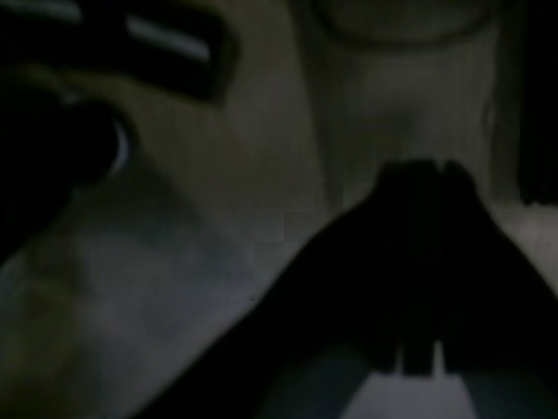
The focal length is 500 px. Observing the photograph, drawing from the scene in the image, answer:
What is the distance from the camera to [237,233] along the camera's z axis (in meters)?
0.74

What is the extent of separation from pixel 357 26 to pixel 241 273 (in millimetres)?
413

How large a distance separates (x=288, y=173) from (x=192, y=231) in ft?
0.60

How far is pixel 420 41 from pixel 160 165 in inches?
14.40

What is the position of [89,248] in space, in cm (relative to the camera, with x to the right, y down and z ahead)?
(-26.7, 5.9, 83.3)

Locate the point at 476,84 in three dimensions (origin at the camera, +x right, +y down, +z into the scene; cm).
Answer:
(21.1, -13.7, 51.6)

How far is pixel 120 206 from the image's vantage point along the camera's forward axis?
762mm

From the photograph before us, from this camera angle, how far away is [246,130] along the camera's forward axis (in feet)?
2.07

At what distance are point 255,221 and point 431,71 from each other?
1.046 feet

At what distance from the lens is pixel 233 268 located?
0.78 metres

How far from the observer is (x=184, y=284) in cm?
83.4

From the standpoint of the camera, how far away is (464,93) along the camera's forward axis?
52.5 cm

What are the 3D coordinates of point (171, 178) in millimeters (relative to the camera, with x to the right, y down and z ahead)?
(-132, -39, 708)

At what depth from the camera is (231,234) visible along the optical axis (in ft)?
2.44

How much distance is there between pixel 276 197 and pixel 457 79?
0.28 m

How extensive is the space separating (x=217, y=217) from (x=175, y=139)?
12.1 cm

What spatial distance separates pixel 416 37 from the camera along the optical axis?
0.51m

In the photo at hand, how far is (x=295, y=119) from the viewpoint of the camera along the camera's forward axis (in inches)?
23.77
